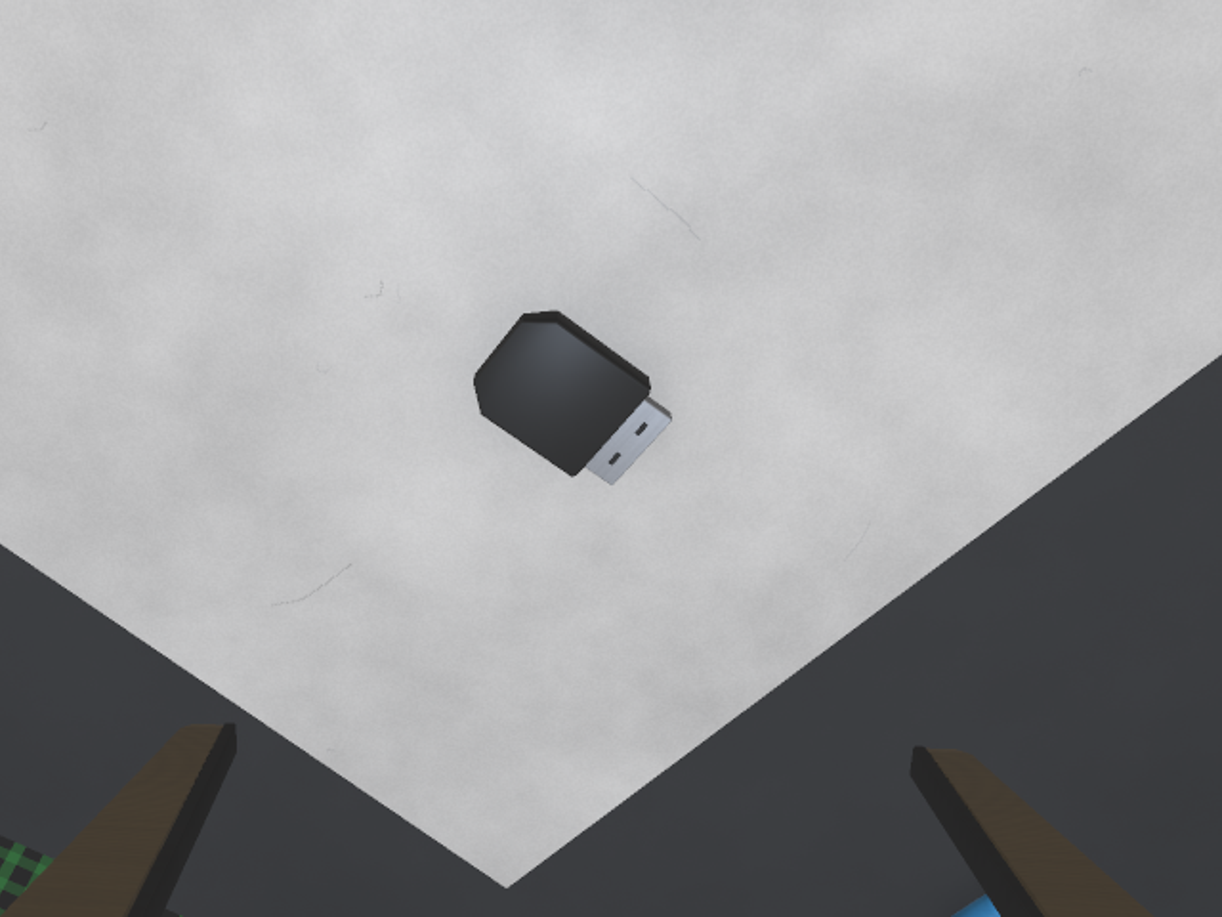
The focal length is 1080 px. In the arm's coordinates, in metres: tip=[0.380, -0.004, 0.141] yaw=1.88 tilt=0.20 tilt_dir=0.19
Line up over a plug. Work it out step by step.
Plug: at (569, 396)
Going straight down, the gripper lands at: (560, 377)
Offset right in the image ≈ 0.003 m
Offset up in the image ≈ -0.005 m
Image right, in the arm's axes = (cos(yaw), sin(yaw)) = (cos(1.88), sin(1.88)) = (-0.304, 0.953)
Image up, in the arm's axes = (-sin(yaw), cos(yaw)) = (-0.953, -0.304)
Move = offset right × image right + offset up × image up = 0.003 × (-0.304, 0.953) + (-0.005) × (-0.953, -0.304) = (0.004, 0.004) m
Target = tip + move = (0.380, -0.004) + (0.004, 0.004) = (0.384, 0.000) m
Distance to move = √(0.004² + 0.004²) = 0.006 m
Lined up already (within 0.02 m)? 0.006 < 0.02, so yes
